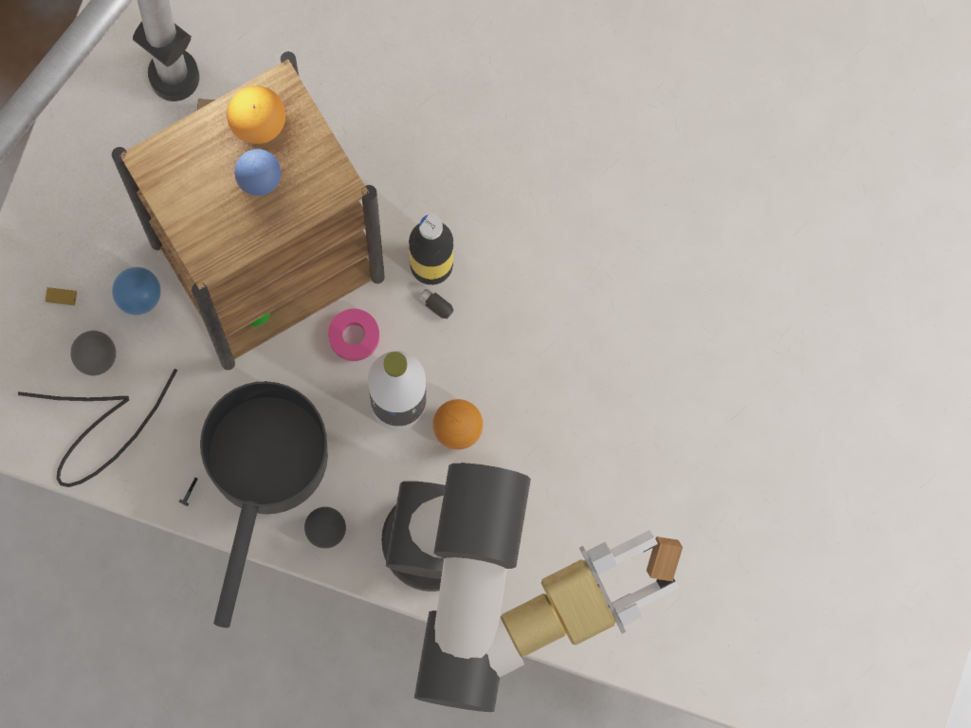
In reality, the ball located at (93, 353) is 0.2 feet wide.
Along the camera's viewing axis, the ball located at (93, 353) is 12.9 feet out.
